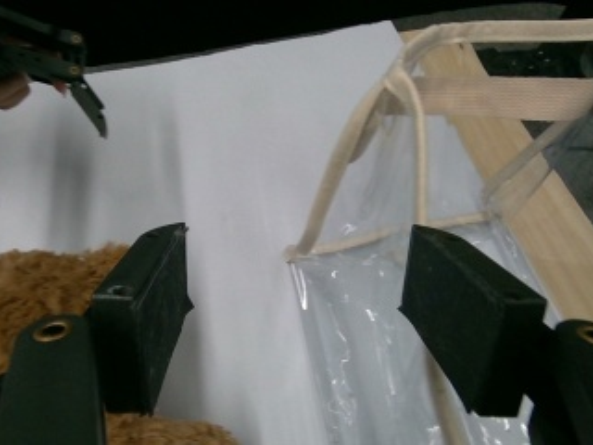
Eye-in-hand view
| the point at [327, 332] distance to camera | 325 mm |
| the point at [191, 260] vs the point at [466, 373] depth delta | 270 mm |
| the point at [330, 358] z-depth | 315 mm |
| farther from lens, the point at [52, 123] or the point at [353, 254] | The point at [52, 123] |
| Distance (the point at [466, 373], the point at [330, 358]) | 247 mm |
